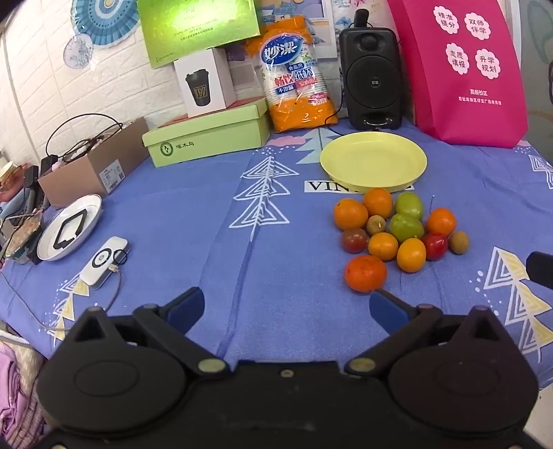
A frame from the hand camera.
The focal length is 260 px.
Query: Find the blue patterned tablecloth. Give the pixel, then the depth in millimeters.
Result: (194, 221), 375 mm
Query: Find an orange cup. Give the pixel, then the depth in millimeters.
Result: The camera can't see the orange cup from here.
